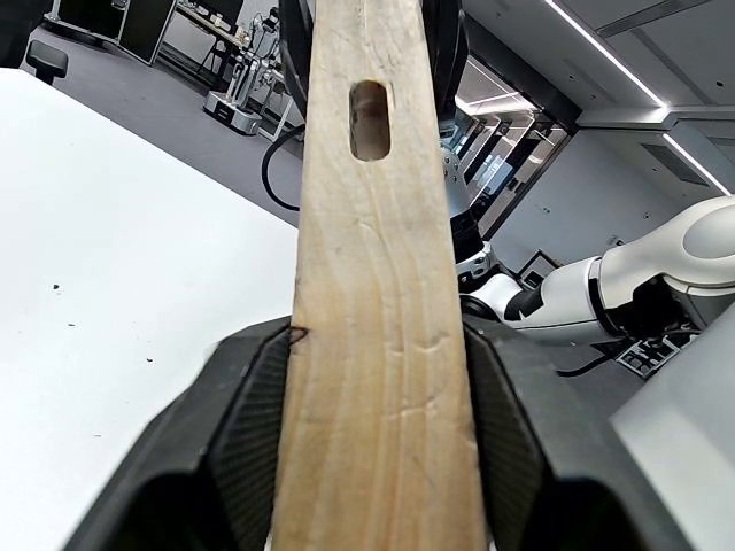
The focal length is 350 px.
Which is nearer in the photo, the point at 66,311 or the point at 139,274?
the point at 66,311

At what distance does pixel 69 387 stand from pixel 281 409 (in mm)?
229

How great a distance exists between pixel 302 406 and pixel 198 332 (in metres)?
0.28

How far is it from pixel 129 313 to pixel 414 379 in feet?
1.00

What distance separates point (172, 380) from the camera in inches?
10.44

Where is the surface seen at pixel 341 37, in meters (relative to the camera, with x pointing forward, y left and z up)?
(0.107, 0.010, 0.081)

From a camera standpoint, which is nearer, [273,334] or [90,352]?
[273,334]

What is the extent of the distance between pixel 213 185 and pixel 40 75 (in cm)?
79.6

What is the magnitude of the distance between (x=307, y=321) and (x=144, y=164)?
573 mm

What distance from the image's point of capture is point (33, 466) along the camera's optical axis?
0.18 m

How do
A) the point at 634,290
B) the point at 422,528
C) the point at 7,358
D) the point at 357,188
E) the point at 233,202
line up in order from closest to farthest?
the point at 422,528, the point at 357,188, the point at 7,358, the point at 634,290, the point at 233,202

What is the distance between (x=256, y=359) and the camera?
67mm

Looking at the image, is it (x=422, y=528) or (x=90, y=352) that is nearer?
(x=422, y=528)

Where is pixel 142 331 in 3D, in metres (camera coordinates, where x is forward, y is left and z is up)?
(0.286, 0.190, -0.025)

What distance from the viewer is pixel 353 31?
108 mm

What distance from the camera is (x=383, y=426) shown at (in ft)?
0.24

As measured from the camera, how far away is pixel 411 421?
0.239 ft

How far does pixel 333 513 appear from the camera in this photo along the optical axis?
0.07 m

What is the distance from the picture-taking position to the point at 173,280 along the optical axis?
35.2 cm

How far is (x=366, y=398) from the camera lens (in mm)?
75

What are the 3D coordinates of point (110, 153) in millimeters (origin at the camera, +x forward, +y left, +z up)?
(483, 367, 205)

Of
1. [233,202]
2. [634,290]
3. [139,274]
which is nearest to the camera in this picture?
[634,290]

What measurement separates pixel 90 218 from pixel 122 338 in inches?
6.75
